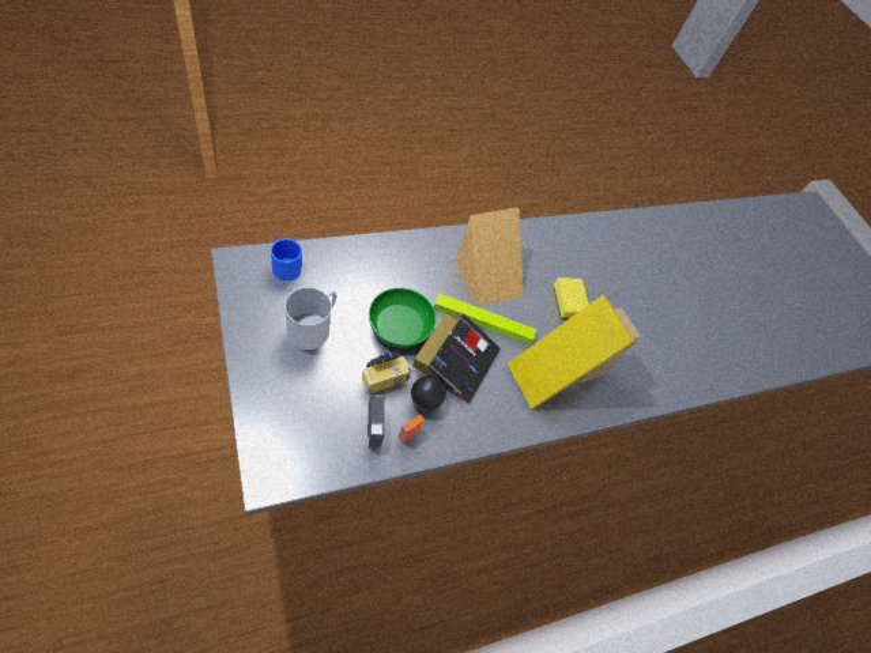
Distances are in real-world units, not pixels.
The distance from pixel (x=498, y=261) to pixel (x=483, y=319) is 13 centimeters.
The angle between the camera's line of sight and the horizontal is 56 degrees.
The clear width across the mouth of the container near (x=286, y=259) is 6 centimeters.
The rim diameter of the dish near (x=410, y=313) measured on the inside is 13 centimeters.
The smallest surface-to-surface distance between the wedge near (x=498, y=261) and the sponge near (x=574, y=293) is 8 centimeters.
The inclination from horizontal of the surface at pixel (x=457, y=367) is 24 degrees.
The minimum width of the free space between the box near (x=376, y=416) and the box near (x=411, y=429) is 3 centimeters.
